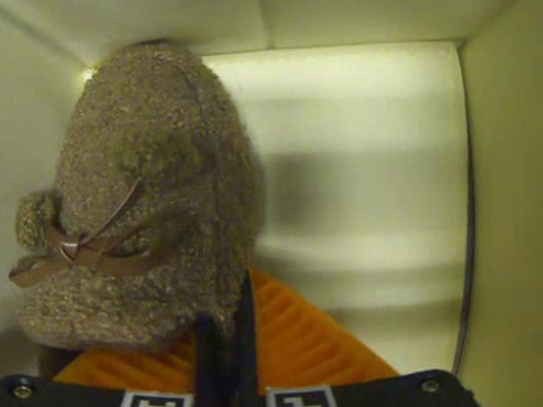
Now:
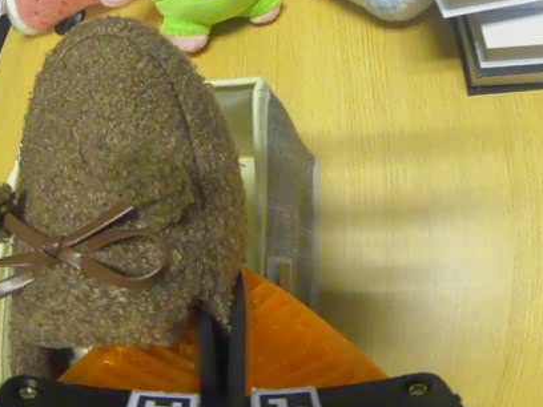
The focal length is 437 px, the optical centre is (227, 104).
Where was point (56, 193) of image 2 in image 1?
moved
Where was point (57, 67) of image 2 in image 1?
moved
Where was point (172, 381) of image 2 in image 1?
on the gripper
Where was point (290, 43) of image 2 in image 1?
out of view
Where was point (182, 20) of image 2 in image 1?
out of view
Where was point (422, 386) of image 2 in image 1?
on the gripper
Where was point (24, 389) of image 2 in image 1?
on the gripper
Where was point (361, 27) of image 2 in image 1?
out of view
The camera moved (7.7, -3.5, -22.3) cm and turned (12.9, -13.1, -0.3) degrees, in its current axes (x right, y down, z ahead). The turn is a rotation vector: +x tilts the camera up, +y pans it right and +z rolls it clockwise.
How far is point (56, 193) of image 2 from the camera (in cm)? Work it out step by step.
In image 1: it moved, so can't triangulate
Depth ≈ 12.3 cm
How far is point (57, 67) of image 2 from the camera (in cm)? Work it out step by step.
In image 1: it moved, so can't triangulate
Depth ≈ 14.9 cm
